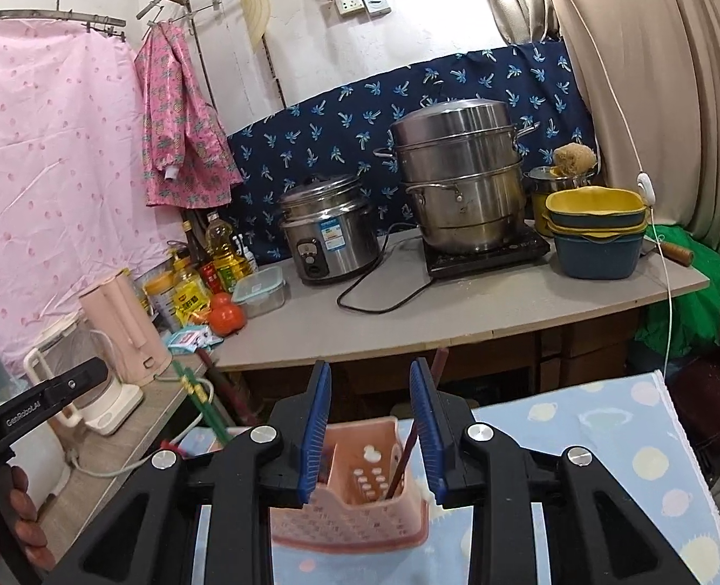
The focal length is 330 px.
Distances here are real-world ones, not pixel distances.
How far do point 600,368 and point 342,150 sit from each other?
967 mm

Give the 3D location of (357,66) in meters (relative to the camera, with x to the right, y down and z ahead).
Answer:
(-0.014, -0.762, 0.946)

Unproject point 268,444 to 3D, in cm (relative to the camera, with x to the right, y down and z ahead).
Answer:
(-2.2, 3.6, 7.2)

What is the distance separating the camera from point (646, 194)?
1.339 feet

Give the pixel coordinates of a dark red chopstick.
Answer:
(411,444)

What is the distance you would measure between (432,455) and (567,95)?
103.9 centimetres

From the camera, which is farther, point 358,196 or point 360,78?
point 360,78

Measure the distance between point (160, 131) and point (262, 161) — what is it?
14.71 inches

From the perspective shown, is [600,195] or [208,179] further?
[208,179]

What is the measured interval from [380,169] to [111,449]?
1018mm

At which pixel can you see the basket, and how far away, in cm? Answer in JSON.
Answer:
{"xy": [352, 509], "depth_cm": 23.1}

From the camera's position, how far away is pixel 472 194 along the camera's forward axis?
2.042ft

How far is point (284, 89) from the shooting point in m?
1.01

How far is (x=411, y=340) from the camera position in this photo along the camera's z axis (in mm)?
564

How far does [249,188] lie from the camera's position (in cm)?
111.2

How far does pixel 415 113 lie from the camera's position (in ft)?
2.02

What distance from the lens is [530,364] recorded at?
0.68 metres

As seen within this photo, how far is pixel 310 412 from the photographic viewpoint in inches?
3.55

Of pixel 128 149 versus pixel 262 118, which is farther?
pixel 262 118
